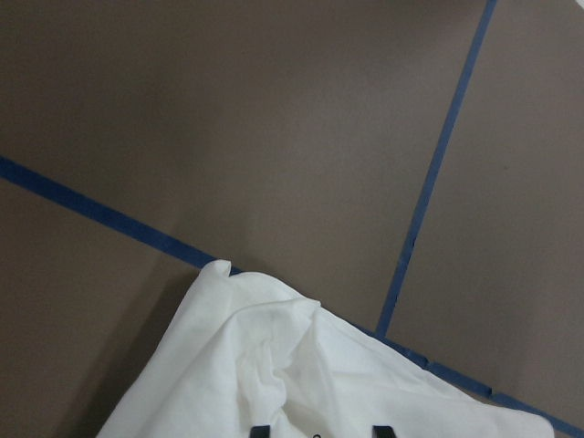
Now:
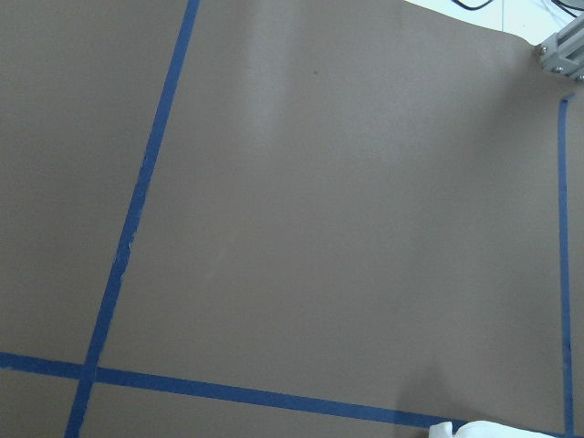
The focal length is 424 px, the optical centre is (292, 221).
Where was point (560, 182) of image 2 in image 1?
[466, 67]
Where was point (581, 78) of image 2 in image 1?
out of view
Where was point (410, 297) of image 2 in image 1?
[235, 111]
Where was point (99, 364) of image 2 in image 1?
out of view
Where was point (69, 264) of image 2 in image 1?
out of view
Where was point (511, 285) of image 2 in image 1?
[369, 150]
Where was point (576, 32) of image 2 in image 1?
out of view
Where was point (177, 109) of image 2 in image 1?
out of view
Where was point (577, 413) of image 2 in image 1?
[395, 315]
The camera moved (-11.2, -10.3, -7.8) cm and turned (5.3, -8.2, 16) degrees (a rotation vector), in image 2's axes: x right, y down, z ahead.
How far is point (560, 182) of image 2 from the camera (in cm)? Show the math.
Same point in image 1: (466, 67)
Lens distortion: small
Corrected for the turn = (466, 67) rotated by (-5.3, 8.2, -16) degrees = (486, 50)
Shift in y = 50 - 182 = -132 px
Pixels from centre = 50 - 221 = -171 px
Depth = (focal length * move down - pixels from centre * move ahead) / shift = (424 * (-10.3) - (-171) * (-7.8)) / (-132) = (-4367.2 - 1333.8) / (-132) = -5701 / (-132) = 43.2 cm
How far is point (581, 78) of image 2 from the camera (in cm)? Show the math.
Same point in image 1: out of view, so can't triangulate
Depth by eye ≈ 46.3 cm
